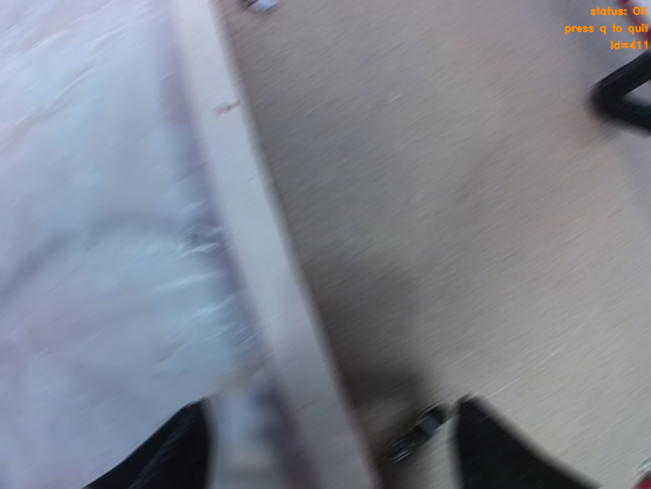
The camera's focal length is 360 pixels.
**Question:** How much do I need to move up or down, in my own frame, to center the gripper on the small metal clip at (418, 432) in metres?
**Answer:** Down: 0.012 m

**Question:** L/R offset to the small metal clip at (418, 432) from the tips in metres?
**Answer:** Right: 0.028 m

